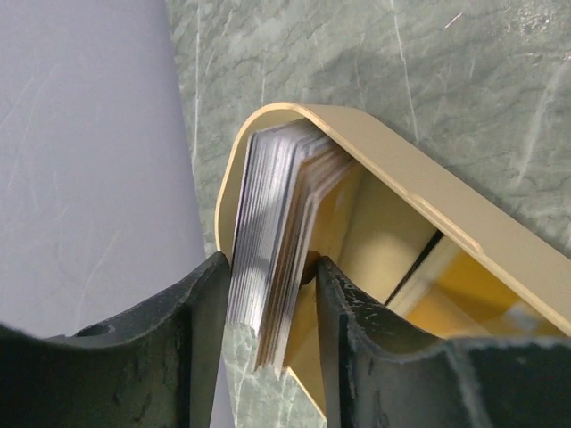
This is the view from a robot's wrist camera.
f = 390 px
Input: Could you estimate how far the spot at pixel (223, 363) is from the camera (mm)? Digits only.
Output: 310
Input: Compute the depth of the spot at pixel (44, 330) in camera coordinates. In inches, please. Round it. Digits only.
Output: 10
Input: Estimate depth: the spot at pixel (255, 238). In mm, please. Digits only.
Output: 136
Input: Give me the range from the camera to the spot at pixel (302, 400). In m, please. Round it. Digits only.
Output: 0.24
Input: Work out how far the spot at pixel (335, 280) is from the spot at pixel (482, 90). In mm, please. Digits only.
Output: 83
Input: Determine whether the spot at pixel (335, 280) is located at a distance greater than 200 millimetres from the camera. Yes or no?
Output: no
